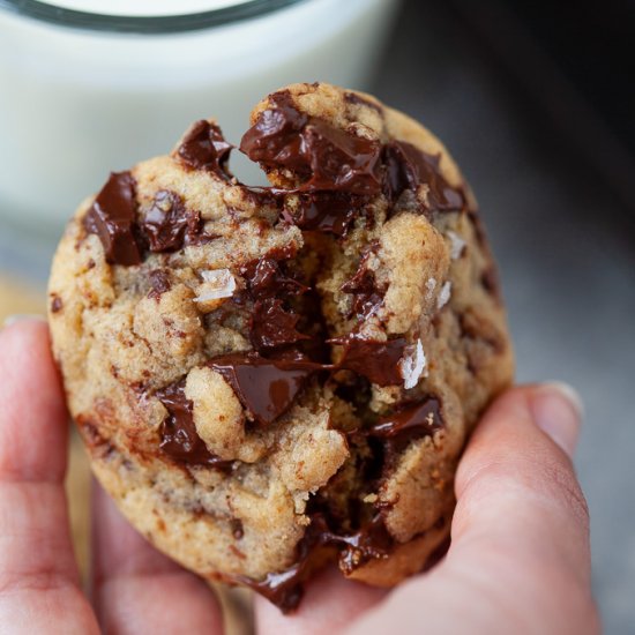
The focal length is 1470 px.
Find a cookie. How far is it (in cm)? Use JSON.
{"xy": [285, 342], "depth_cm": 23.5}
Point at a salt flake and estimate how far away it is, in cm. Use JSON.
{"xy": [412, 365], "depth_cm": 23.4}
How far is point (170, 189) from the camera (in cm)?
24.0
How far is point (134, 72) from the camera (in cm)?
28.3
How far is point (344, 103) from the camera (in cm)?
23.7
